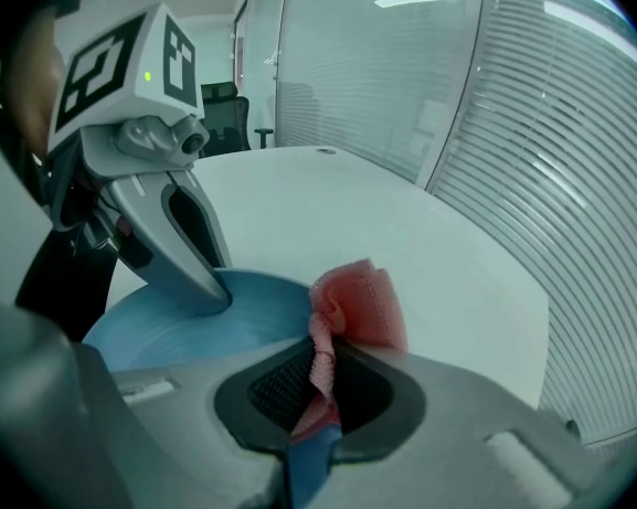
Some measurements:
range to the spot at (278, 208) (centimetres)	24
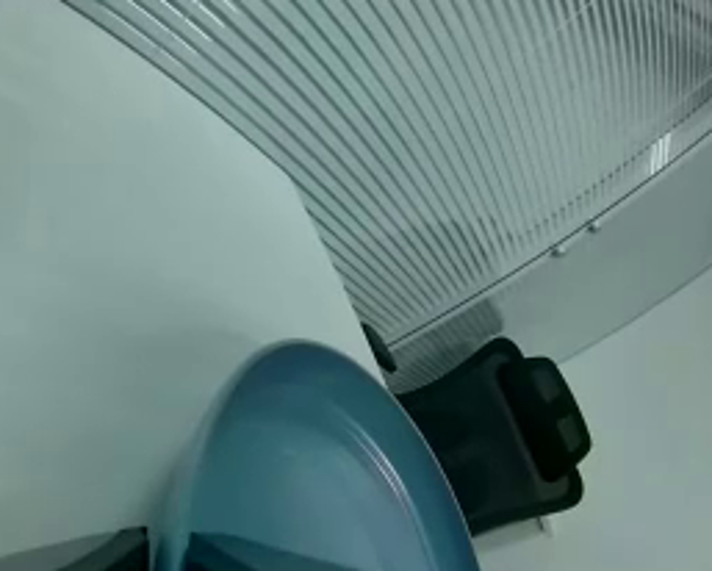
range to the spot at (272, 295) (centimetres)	29
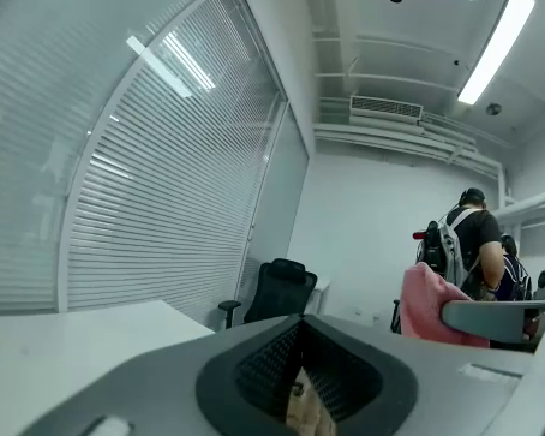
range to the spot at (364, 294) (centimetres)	218
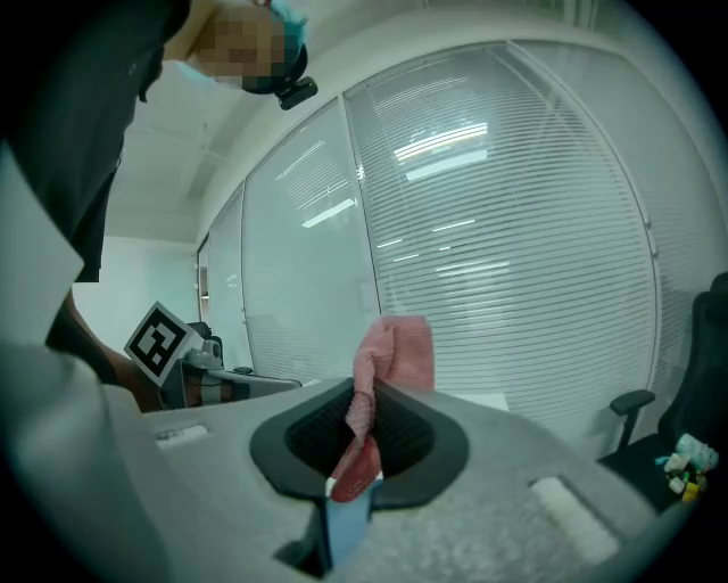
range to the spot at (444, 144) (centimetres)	51
